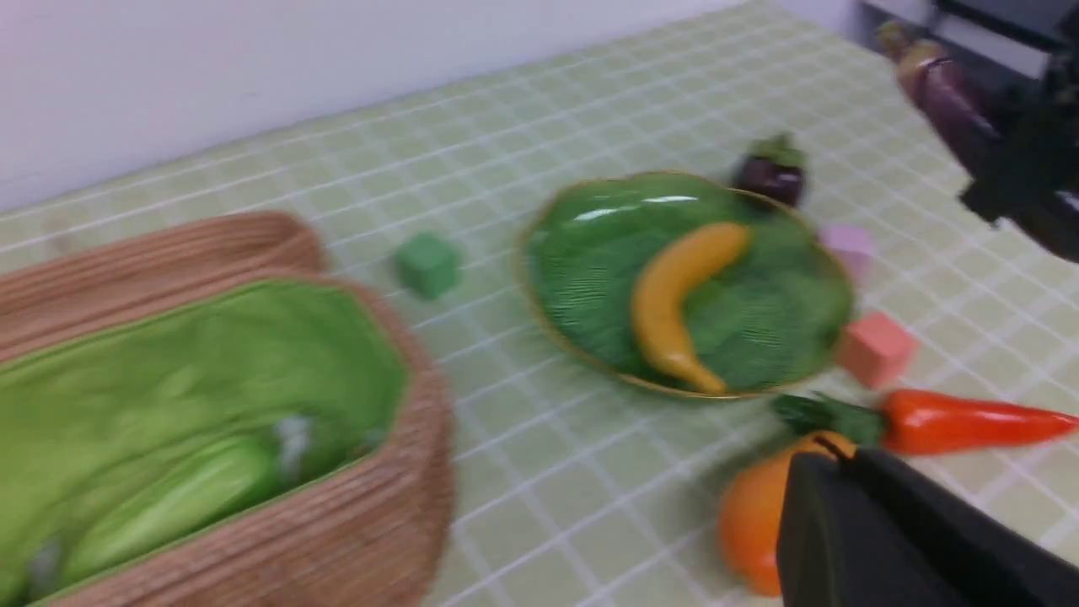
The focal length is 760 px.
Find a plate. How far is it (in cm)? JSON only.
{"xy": [770, 310], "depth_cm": 59.5}
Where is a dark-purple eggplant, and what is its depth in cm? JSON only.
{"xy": [770, 174], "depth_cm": 63.3}
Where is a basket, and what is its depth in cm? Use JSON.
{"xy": [339, 545], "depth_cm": 33.3}
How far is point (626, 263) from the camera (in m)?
0.636
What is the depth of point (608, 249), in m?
0.642
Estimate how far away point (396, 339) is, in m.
0.397
